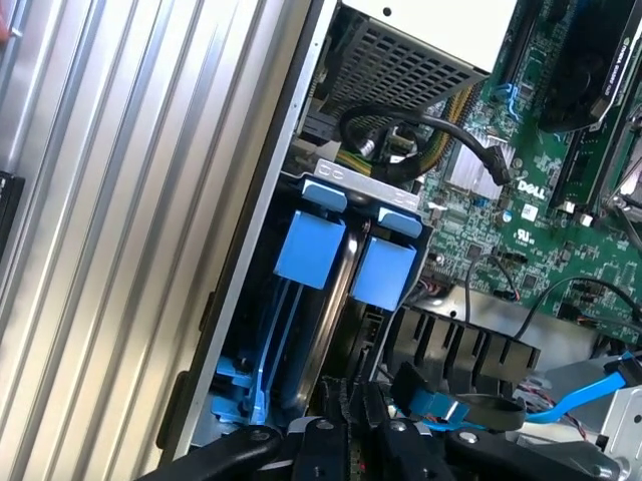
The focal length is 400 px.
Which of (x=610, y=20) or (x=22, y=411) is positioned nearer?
(x=610, y=20)

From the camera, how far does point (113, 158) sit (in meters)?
0.28

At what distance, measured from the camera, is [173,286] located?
300 millimetres

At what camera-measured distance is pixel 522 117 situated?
0.31 metres

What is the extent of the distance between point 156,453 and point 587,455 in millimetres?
294

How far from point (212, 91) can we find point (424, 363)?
24.0 centimetres

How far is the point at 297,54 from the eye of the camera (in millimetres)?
131

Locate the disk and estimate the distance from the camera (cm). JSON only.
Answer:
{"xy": [310, 249], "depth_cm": 15.2}

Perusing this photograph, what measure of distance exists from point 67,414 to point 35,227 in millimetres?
141

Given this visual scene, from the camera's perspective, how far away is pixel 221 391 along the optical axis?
19.0 centimetres

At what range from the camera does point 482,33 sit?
0.15 metres

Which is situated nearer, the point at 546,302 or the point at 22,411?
the point at 22,411

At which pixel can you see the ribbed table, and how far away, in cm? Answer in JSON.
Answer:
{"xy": [121, 199], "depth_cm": 28.7}

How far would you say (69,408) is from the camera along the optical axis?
0.29m

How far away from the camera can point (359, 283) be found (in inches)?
6.21

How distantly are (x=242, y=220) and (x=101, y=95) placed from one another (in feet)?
0.71

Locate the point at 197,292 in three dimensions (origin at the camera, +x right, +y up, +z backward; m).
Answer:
(-0.095, -0.036, -0.304)

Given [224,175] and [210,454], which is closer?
[210,454]

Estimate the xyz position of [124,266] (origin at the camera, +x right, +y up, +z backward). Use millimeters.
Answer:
(-145, -16, -292)
